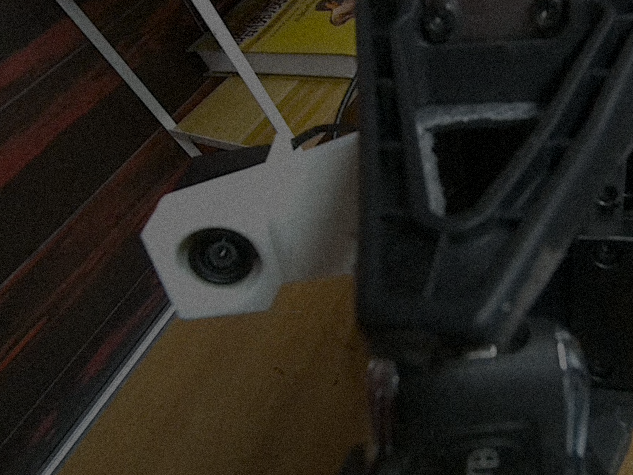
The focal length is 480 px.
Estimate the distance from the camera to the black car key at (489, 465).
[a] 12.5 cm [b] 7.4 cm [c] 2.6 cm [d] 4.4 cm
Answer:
b
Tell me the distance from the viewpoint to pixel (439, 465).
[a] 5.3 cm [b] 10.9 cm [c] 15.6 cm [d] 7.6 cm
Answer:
d
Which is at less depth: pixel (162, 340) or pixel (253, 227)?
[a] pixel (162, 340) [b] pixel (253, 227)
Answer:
b
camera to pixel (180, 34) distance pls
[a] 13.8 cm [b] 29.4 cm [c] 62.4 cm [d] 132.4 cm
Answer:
c
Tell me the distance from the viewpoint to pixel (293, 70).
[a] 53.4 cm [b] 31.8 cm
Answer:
a
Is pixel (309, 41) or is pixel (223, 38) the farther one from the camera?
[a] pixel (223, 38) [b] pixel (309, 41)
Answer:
b
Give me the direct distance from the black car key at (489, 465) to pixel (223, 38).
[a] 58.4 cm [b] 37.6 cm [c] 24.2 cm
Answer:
b
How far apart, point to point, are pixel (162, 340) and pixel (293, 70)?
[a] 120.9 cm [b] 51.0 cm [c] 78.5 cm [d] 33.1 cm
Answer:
d
